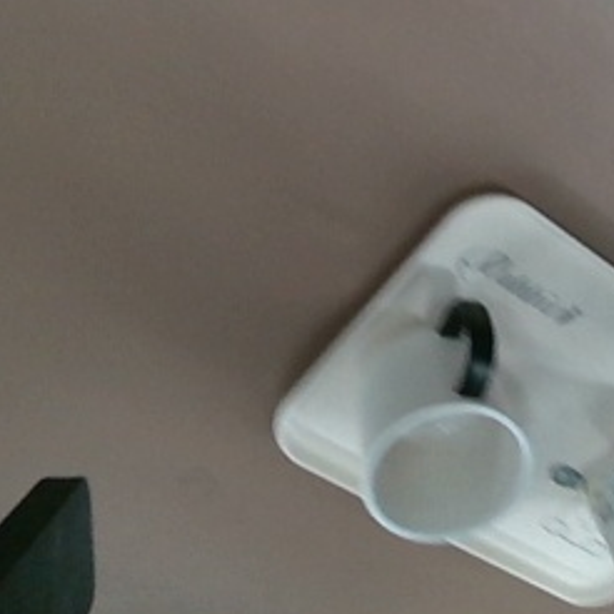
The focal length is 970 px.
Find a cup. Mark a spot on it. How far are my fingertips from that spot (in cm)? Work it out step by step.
Where the fingertips would meet: at (376, 533), depth ≈ 16.4 cm
Cup: at (448, 458), depth ≈ 56.9 cm
Ahead = object depth − fingertip depth = 56.9 − 16.4 = 40.5 cm
Right of the fingertips ≈ 1.7 cm
Down from the fingertips ≈ 10.8 cm
Distance = √(ahead² + right² + down²) = √(40.5² + 1.7² + 10.8²) = 41.9 cm
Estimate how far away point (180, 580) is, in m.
0.641
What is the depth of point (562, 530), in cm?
67.7
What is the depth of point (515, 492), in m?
0.542
